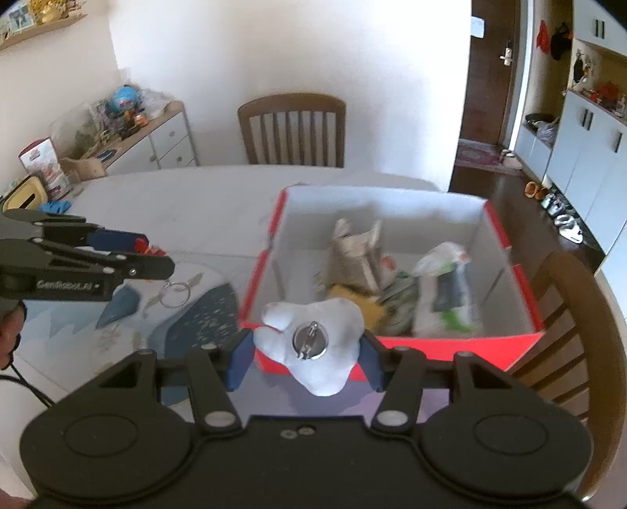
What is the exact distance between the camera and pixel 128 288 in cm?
42.2

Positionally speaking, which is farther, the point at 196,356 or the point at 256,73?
the point at 256,73

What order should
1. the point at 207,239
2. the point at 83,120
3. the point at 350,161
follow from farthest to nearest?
1. the point at 350,161
2. the point at 83,120
3. the point at 207,239

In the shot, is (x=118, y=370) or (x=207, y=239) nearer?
(x=118, y=370)

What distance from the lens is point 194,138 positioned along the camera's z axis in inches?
51.55

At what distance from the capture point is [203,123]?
1.248m

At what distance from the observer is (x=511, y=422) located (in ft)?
0.154

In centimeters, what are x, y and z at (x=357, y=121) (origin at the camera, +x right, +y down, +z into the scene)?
(21.9, -64.7, 116.5)

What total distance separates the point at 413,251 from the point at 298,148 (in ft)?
3.218

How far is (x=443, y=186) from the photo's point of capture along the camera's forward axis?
1.322m

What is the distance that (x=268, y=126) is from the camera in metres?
1.170

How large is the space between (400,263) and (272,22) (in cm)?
111.9

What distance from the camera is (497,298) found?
29.8 cm

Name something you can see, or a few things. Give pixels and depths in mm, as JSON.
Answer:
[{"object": "red box", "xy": [450, 346], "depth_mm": 217}, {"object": "white plush badge", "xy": [313, 345], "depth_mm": 128}, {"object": "blue patterned mat", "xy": [195, 325], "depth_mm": 368}]

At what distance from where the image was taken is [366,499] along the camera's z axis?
3.6 centimetres

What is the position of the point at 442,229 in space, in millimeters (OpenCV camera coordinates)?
(193, -56, 386)

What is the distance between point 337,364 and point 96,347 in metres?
0.401

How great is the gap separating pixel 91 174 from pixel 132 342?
78.4 centimetres
